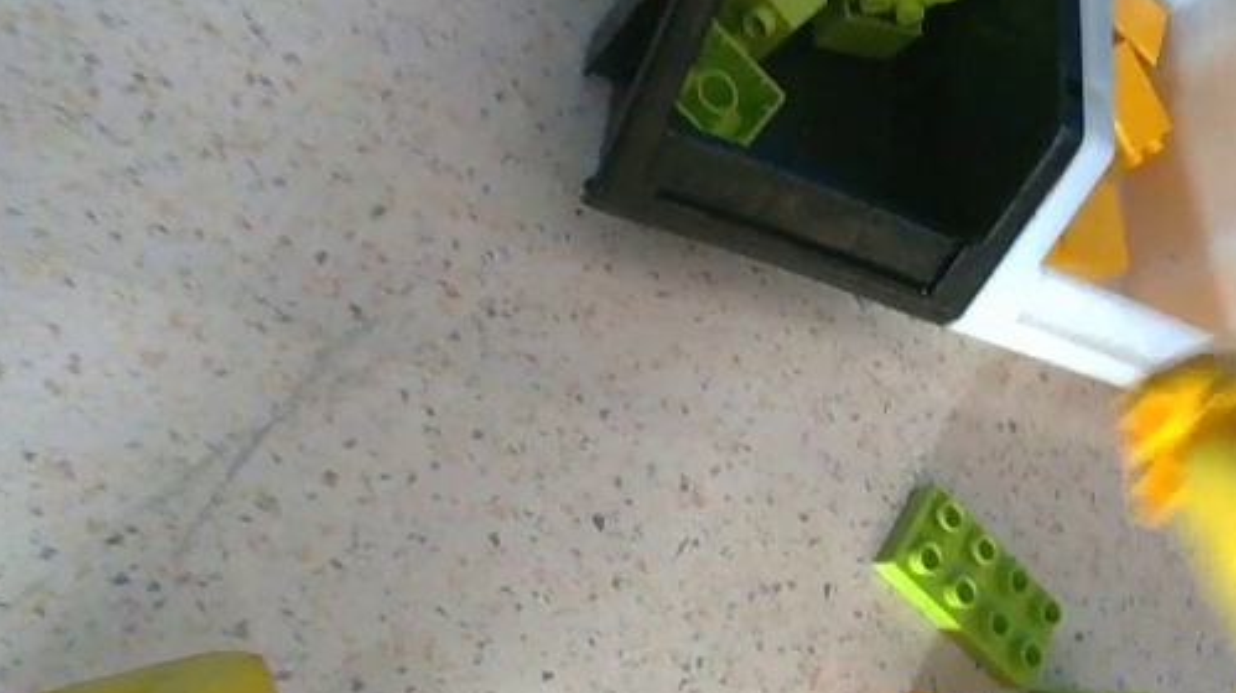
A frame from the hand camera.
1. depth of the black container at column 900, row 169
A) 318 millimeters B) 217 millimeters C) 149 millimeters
A
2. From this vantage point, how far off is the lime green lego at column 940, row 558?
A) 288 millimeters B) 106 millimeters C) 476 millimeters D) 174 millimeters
A
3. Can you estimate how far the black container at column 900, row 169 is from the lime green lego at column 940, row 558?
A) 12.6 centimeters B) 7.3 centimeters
A
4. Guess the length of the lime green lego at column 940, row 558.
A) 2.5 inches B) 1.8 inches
A
